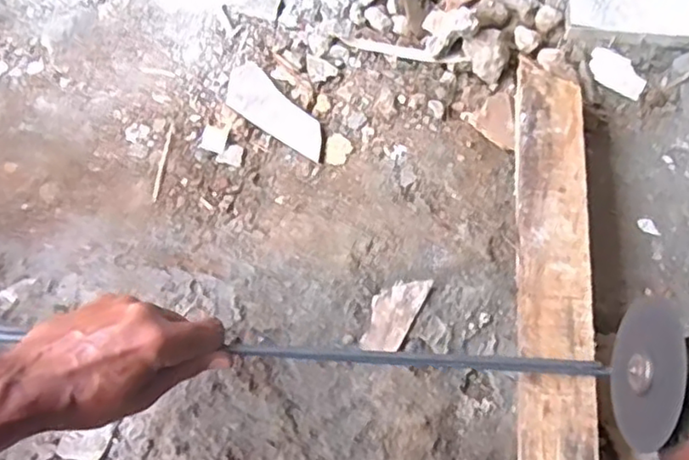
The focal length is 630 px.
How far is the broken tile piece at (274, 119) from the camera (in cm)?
63.1
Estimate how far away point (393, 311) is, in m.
0.554
